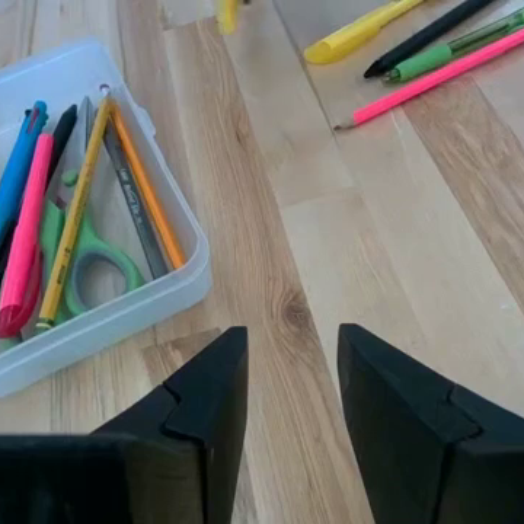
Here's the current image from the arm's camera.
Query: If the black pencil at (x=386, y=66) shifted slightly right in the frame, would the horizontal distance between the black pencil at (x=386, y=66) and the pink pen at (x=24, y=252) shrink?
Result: no
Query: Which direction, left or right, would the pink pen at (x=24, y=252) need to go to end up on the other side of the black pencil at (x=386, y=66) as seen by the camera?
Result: right
